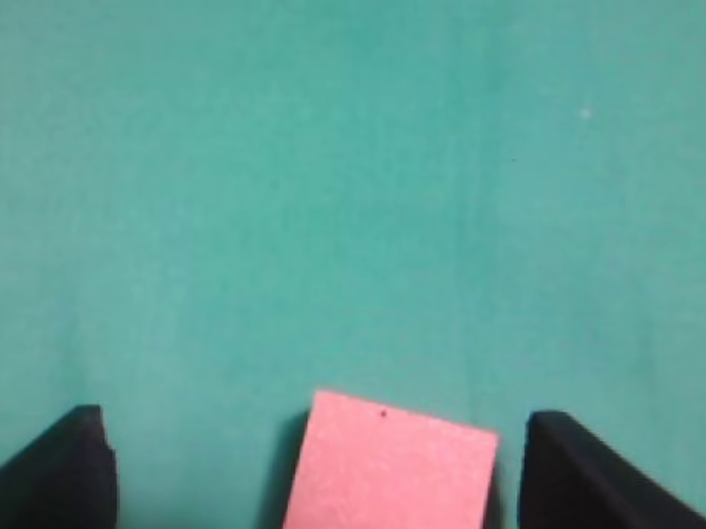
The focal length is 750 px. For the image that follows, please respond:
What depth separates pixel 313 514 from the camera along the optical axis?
126 millimetres

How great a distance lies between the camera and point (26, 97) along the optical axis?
0.569 ft

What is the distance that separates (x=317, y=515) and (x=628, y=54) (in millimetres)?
117

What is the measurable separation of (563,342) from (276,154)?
7.3cm

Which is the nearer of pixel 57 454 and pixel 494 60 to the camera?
pixel 57 454

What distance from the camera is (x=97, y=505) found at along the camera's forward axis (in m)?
0.11

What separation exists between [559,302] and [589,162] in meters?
0.03

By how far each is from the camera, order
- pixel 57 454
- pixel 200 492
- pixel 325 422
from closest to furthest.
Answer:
pixel 57 454 → pixel 325 422 → pixel 200 492

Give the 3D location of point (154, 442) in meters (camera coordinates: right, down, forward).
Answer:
(-0.041, 0.037, 0.156)

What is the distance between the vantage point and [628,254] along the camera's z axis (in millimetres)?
159

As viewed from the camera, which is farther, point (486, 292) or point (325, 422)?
point (486, 292)

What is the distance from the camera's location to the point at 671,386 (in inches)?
6.06

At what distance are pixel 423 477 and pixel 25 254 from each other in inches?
3.96

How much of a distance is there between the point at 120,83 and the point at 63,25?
22 mm

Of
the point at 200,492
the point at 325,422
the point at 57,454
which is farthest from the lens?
the point at 200,492

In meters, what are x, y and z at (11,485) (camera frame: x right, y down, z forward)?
(-0.040, 0.026, 0.089)

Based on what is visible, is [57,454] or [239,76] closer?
[57,454]

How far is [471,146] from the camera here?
0.541ft

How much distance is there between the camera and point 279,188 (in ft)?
0.54

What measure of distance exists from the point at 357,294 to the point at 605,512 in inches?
3.06

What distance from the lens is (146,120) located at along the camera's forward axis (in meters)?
0.17

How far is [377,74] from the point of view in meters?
0.17

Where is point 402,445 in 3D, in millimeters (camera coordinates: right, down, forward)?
(8, 30, 127)
